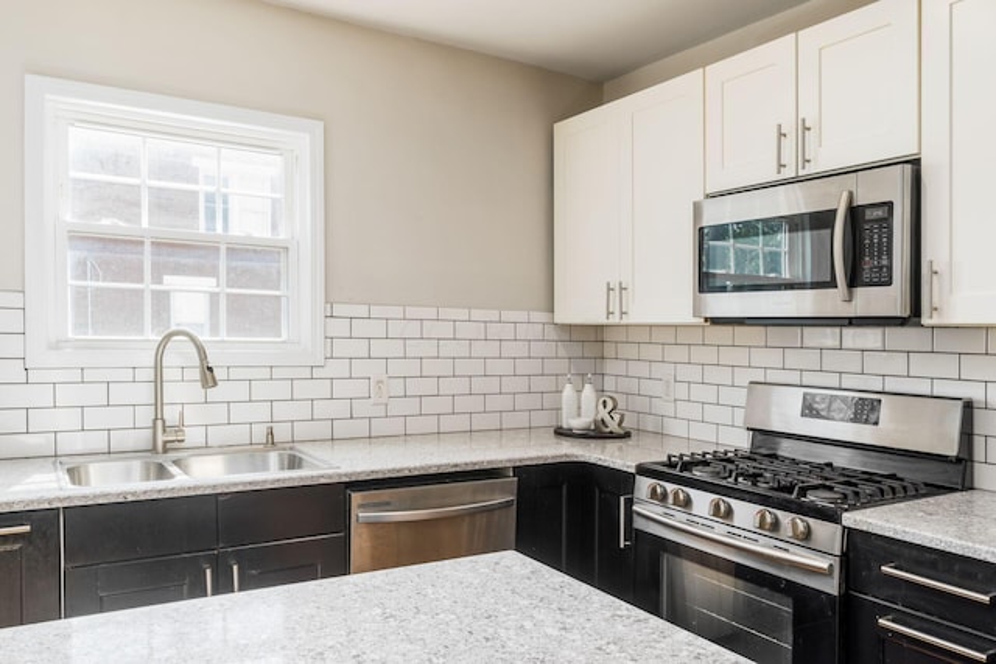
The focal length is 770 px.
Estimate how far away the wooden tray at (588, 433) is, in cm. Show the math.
Endpoints: (553, 431), (631, 436)
Real span ~ 32.3 cm
Span in pixels = sqrt((631 - 553)**2 + (436 - 431)**2) = 78 px
Distance = focal length * real span / span in pixels = 770 * 32.3 / 78 = 318.9 cm
